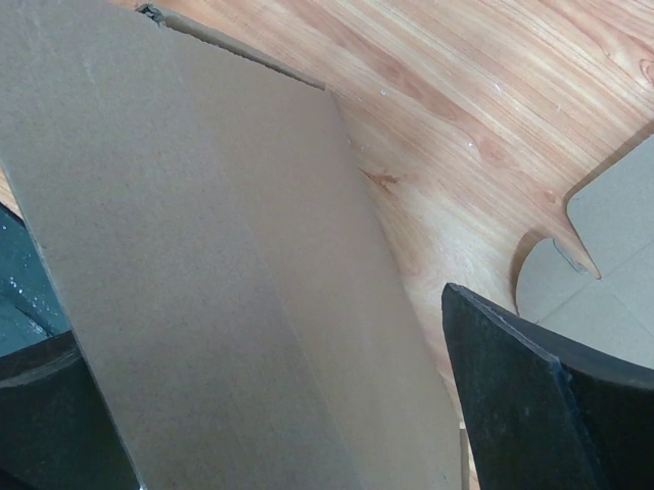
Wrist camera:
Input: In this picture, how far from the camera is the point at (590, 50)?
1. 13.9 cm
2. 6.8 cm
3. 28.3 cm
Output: 3
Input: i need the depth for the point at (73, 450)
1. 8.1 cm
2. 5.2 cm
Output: 1
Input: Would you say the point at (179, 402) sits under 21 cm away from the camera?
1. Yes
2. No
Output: 1
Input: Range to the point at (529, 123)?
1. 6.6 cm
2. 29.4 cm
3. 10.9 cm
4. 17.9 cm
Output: 2
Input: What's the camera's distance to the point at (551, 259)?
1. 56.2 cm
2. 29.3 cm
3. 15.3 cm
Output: 2
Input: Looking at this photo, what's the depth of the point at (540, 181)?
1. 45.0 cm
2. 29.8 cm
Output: 2
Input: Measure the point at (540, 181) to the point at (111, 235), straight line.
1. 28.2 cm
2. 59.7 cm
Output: 1
